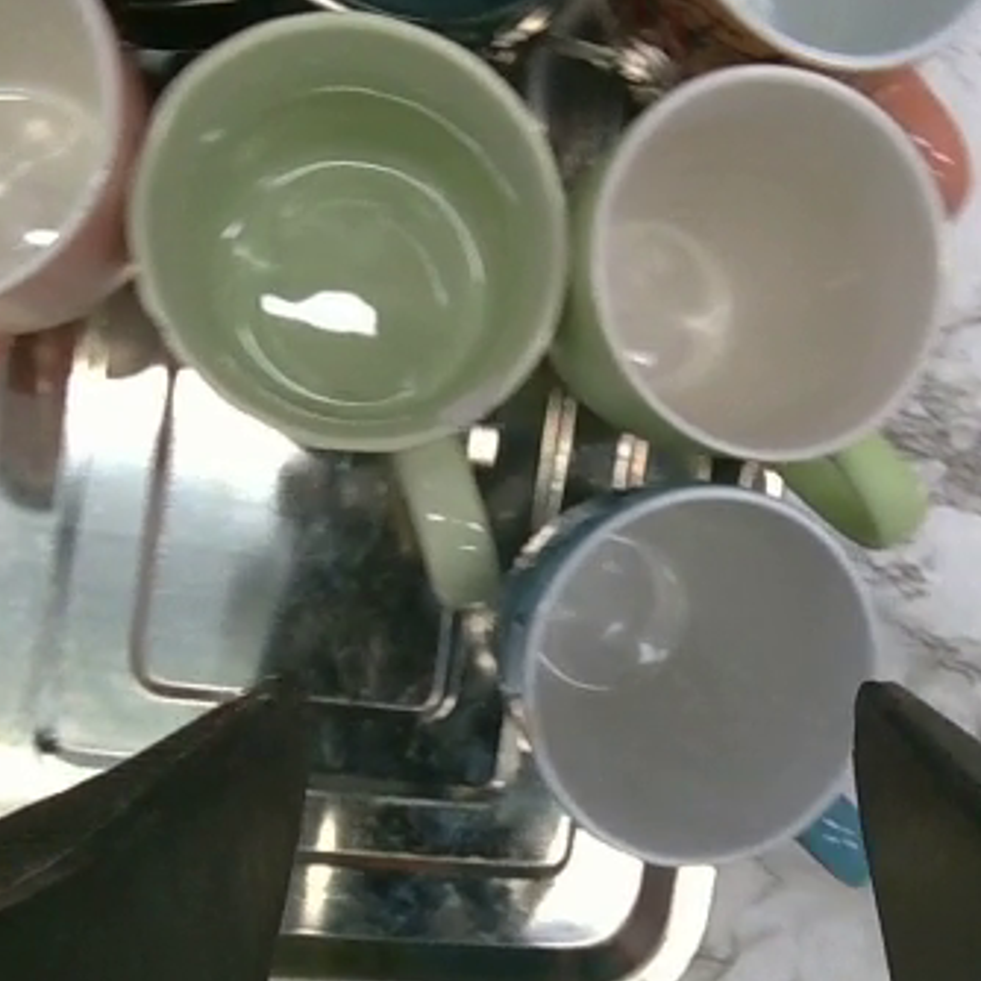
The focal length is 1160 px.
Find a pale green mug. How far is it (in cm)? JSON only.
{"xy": [756, 283], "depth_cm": 32.5}
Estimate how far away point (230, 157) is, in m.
0.260
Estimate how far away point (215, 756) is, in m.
0.116
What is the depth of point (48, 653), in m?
0.310
